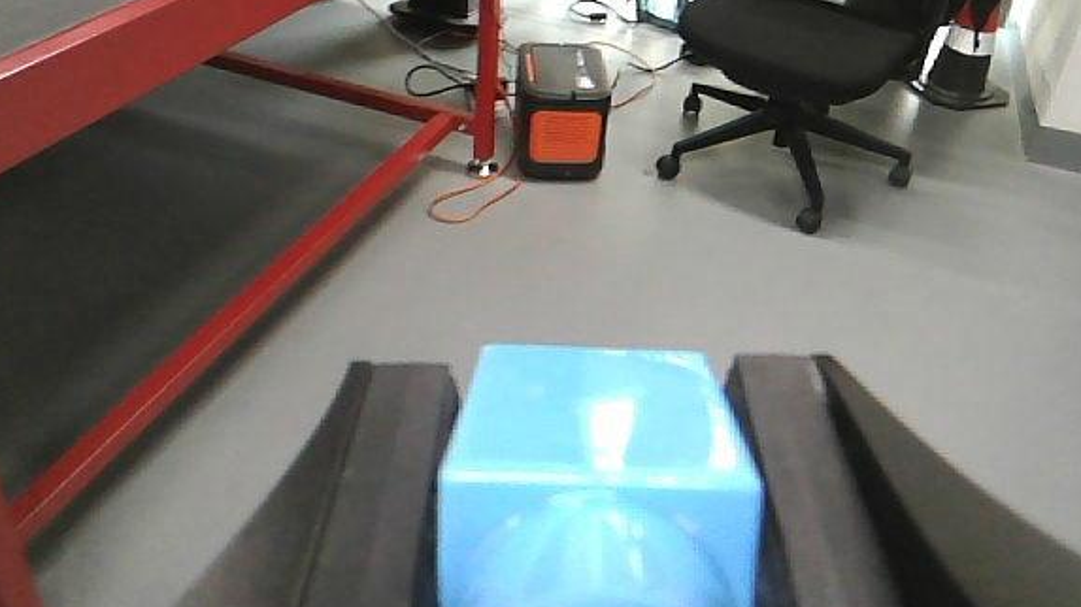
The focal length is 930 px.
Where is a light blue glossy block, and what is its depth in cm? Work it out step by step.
Location: (600, 489)
Edge pixels: (438, 501), (761, 501)
Size in pixels = 761 − 438 = 323 px
Physical size ≈ 3.0 cm
Depth = focal length × physical size ÷ size in pixels = 930 × 3.0 ÷ 323 = 8.6 cm
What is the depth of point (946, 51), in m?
2.780
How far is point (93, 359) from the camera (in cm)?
163.8
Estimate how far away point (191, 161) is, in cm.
219.9
